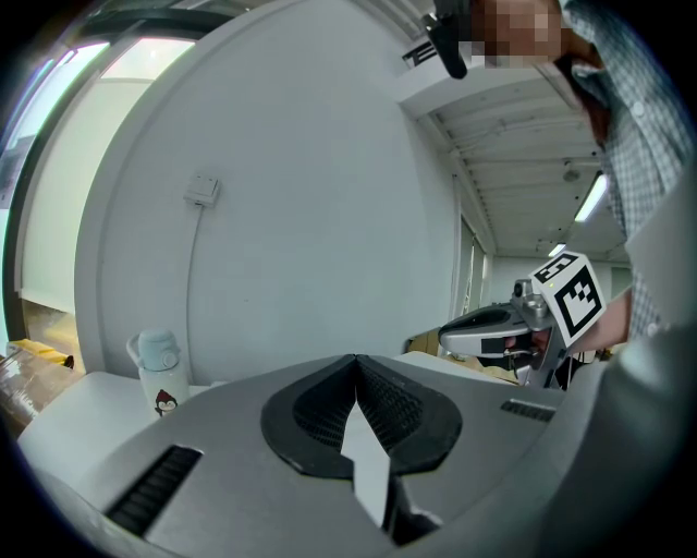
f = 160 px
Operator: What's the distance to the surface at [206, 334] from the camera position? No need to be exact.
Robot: 0.4 meters.
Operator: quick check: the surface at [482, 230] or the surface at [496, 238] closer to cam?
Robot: The surface at [482, 230].
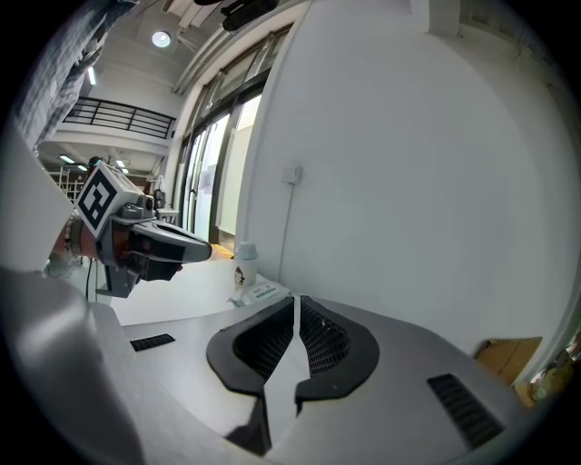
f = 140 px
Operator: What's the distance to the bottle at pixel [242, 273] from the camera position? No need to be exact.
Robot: 0.5 meters.
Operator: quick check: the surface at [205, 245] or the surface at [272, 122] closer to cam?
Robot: The surface at [205, 245].
